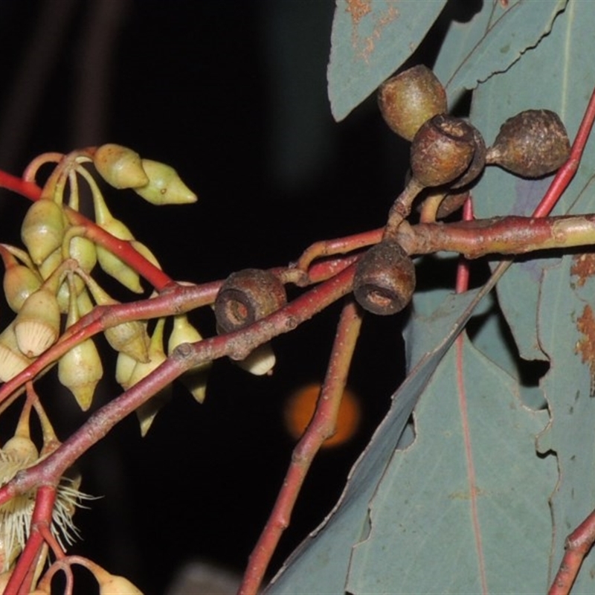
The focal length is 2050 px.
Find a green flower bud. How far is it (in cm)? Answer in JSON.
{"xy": [80, 365], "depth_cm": 21.0}
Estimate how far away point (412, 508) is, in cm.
22.0
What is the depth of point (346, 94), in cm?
20.6
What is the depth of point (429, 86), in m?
0.205
